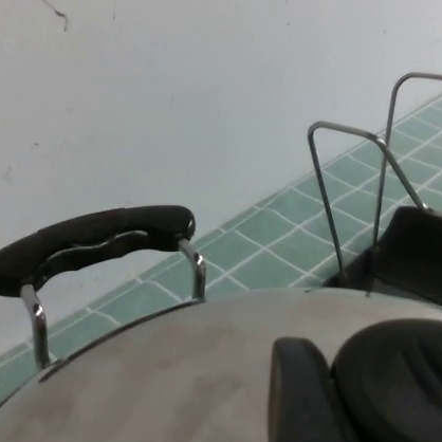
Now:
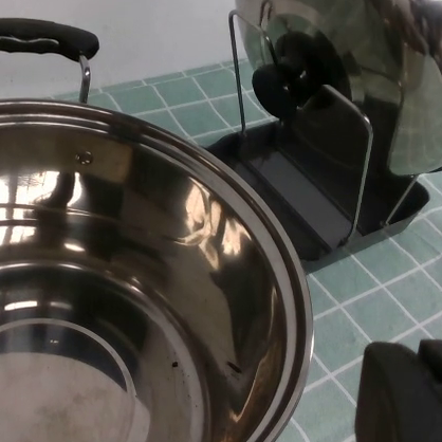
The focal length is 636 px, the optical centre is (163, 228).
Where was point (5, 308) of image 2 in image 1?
out of view
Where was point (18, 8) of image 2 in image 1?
[28, 215]
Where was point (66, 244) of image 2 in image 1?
out of view
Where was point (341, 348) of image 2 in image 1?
out of view
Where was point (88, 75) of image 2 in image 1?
[191, 266]
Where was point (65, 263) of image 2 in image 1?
out of view
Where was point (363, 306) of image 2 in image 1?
out of view
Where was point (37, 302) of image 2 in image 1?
out of view
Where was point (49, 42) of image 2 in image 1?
[131, 236]
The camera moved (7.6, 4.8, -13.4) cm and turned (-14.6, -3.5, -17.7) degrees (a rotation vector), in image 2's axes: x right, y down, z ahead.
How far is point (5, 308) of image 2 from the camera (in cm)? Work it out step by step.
Same point in image 1: out of view, so can't triangulate
Depth by eye ≈ 42.0 cm
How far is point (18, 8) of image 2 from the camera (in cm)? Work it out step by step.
Same point in image 1: (28, 215)
Lens distortion: small
Without the rotation = (28, 215) rotated by (14.6, 3.5, 17.7) degrees = (99, 15)
Disparity in x = 99 - 18 = 81 px
Pixels from centre = 99 - 163 = -64 px
Depth = (focal length * move right - pixels from centre * move ahead) / disparity = (636 * 7.6 - (-64) * (-13.4)) / 81 = (4833.6 - 857.6) / 81 = 3976 / 81 = 49.1 cm
